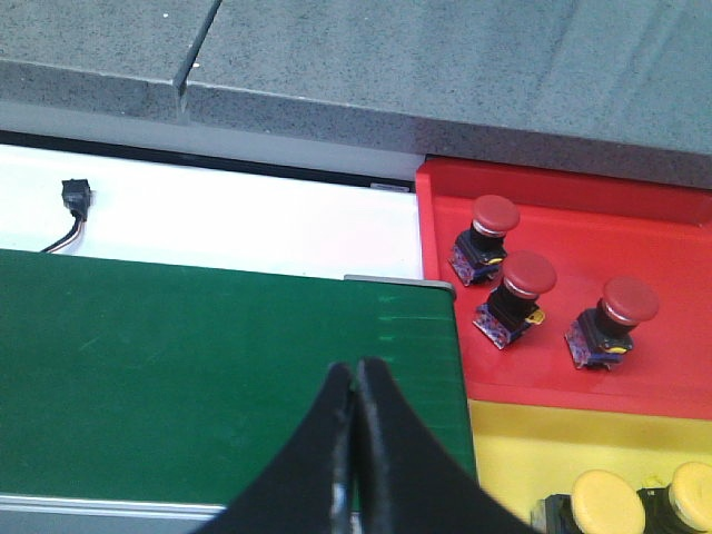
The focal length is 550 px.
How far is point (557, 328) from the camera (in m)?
0.45
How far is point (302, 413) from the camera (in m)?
0.31
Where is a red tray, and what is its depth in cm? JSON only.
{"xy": [602, 228], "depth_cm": 53.8}
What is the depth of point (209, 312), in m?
0.34
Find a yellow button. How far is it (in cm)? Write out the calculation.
Pixel: (606, 506)
Endpoints: (572, 501), (640, 501)
Size in the image = 640 - 572 = 68 px
True size: about 3.5 cm
Depth = focal length * true size / size in the image = 550 * 3.5 / 68 = 28.3 cm
